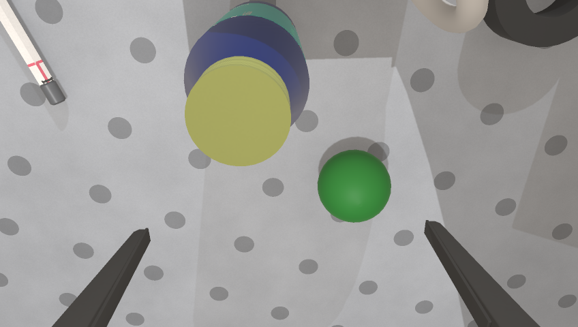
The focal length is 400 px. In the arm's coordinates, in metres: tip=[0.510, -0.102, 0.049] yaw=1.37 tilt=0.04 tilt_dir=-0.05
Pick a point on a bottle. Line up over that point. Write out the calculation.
Bottle: at (245, 84)
Spot straight below the gripper: (282, 91)
Offset right in the image ~ -0.010 m
Offset up in the image ~ 0.036 m
Image right, in the arm's axes = (cos(yaw), sin(yaw)) = (cos(1.37), sin(1.37)) = (0.199, 0.980)
Image up, in the arm's axes = (-sin(yaw), cos(yaw)) = (-0.980, 0.199)
Move = offset right * image right + offset up * image up = -0.010 * (0.199, 0.980) + 0.036 * (-0.980, 0.199) = (-0.037, -0.003) m
Goal = tip + move = (0.510, -0.102) + (-0.037, -0.003) = (0.473, -0.105) m
Length of the move = sqrt((-0.037)**2 + (-0.003)**2) = 0.037 m
Lined up before the move (within 0.02 m)? 0.037 >= 0.02, so no
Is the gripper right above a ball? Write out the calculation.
Ball: at (354, 186)
Spot straight below the gripper: (282, 91)
Offset right in the image ~ 0.037 m
Offset up in the image ~ -0.041 m
Image right, in the arm's axes = (cos(yaw), sin(yaw)) = (cos(1.37), sin(1.37)) = (0.199, 0.980)
Image up, in the arm's axes = (-sin(yaw), cos(yaw)) = (-0.980, 0.199)
Move = offset right * image right + offset up * image up = 0.037 * (0.199, 0.980) + (-0.041) * (-0.980, 0.199) = (0.048, 0.028) m
Goal = tip + move = (0.510, -0.102) + (0.048, 0.028) = (0.558, -0.074) m
Length of the move = sqrt(0.048**2 + 0.028**2) = 0.056 m
Lined up (within 0.02 m)? 0.056 >= 0.02, so no
